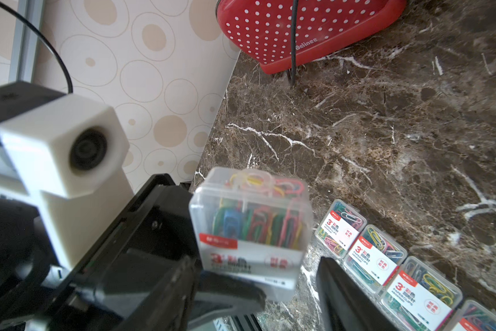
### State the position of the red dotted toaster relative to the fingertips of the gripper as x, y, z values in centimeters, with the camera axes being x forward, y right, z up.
(18.9, 12.6, 24.8)

